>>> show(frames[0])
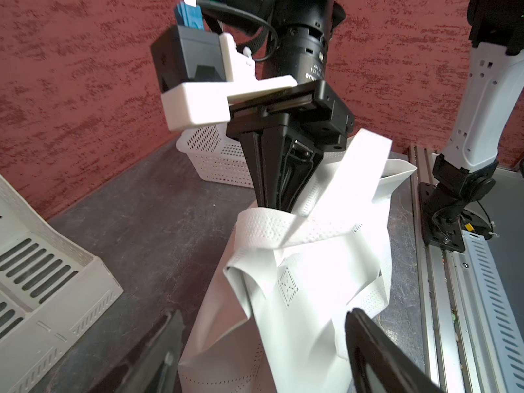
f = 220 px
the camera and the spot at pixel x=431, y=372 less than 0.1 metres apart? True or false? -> False.
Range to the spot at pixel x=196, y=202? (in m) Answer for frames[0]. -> 0.515 metres.
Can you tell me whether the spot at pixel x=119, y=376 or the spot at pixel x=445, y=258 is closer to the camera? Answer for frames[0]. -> The spot at pixel x=119, y=376.
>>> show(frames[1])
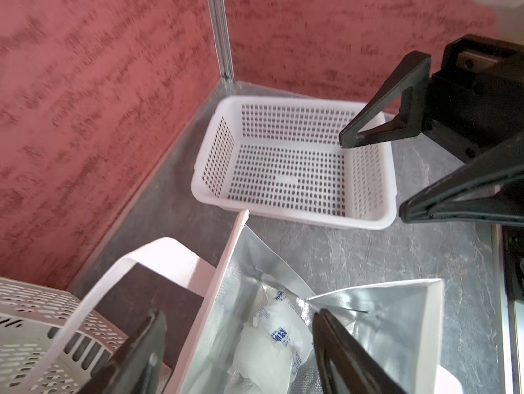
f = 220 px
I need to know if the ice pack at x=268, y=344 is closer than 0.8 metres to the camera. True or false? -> True.
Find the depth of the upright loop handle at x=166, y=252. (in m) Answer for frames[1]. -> 0.148 metres.
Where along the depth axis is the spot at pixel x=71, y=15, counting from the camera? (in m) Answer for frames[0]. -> 0.424 metres.
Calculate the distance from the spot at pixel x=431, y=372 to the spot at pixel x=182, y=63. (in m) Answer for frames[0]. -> 0.437 metres.
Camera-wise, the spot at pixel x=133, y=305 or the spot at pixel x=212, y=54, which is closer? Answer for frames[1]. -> The spot at pixel x=133, y=305.
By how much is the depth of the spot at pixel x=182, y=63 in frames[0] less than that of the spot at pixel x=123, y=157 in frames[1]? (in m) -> 0.361 metres.
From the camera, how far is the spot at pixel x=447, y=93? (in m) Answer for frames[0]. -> 0.625 metres.
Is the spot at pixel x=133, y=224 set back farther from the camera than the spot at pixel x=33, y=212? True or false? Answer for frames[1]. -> True.
